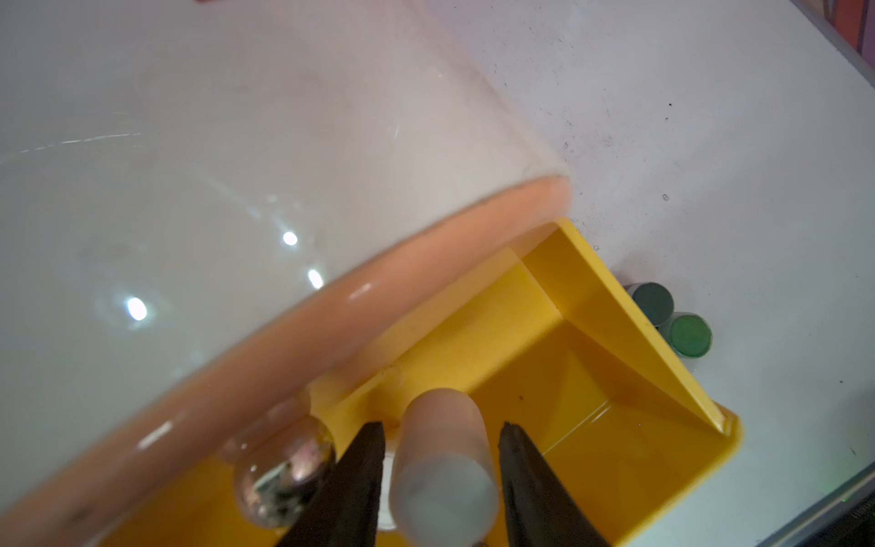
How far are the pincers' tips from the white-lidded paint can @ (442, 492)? Measured at the fingertips, my distance to the white-lidded paint can @ (442, 492) is 1.7cm.
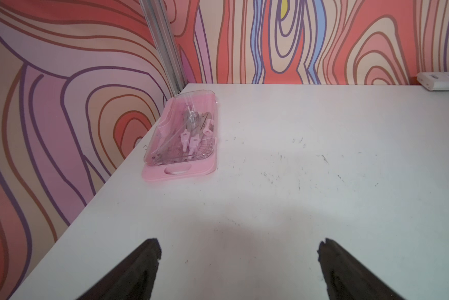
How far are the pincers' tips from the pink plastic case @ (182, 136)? Measured at the fingertips, my distance to the pink plastic case @ (182, 136) is 21.5cm.
